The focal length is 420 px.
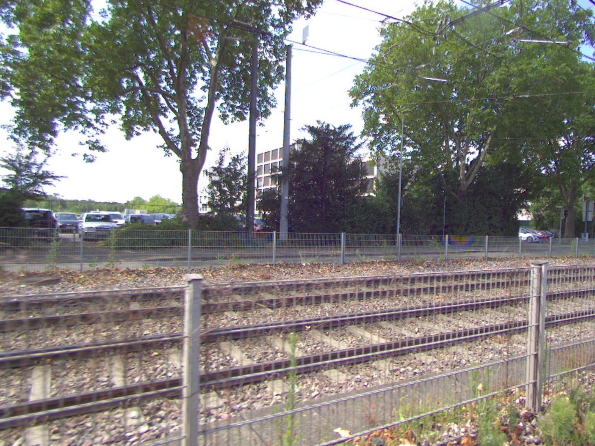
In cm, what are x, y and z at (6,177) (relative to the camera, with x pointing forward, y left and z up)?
(1767, 1182, 176)

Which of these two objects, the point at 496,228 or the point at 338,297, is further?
the point at 496,228

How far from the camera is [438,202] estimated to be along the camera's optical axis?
30826mm

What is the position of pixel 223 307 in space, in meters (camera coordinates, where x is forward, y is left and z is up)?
(7.34, 1.28, -1.43)

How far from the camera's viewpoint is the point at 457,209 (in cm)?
3102

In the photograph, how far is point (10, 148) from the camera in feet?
57.9

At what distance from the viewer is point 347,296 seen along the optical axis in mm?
8612

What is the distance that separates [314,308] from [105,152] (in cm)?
1539

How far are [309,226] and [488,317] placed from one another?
17.4 meters

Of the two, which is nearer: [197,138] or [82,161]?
[82,161]

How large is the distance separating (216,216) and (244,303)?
15091 mm

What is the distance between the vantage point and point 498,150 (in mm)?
36987

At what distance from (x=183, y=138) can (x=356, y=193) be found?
10.9 m

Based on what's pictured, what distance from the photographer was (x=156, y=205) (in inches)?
929

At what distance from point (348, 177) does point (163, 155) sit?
1029cm

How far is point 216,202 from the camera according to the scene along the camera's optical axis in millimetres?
22147

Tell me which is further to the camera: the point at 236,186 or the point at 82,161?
the point at 236,186

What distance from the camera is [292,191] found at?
24673 millimetres

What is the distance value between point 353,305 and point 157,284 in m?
4.78

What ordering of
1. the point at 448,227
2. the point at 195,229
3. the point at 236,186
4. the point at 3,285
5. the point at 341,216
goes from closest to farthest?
the point at 3,285, the point at 195,229, the point at 236,186, the point at 341,216, the point at 448,227

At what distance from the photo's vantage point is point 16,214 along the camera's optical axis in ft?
59.0

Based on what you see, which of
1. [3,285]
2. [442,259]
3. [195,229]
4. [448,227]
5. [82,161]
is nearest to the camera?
[3,285]

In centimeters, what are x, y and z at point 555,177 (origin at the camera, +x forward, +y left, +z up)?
(3892, -2485, 425)
